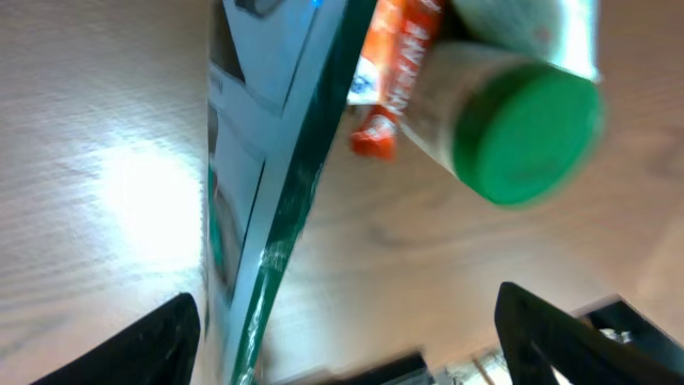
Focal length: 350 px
Current distance from fingertips to the orange snack packet seen at 374,138?
Answer:
5.4 inches
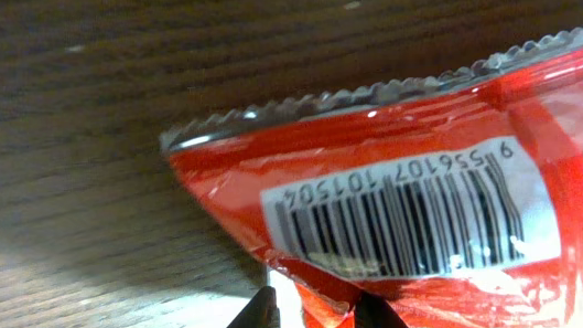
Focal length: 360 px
Current distance from fingertips to the packet seen at 451,193?
Answer:
1.9 inches
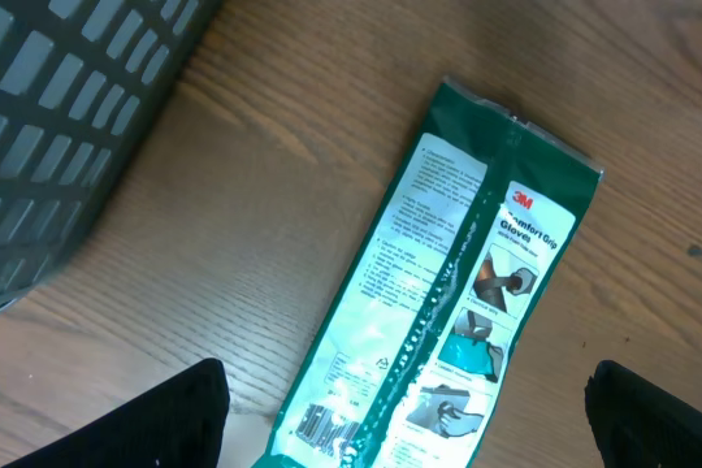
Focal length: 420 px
Current distance from fingertips to the barcode seen at 328,430?
Answer:
8.5 inches
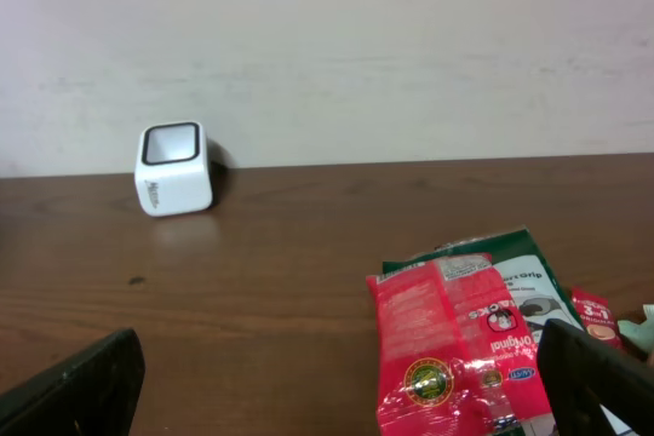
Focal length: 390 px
Current distance from fingertips to the red packet seen at 591,307?
Answer:
12.0 inches
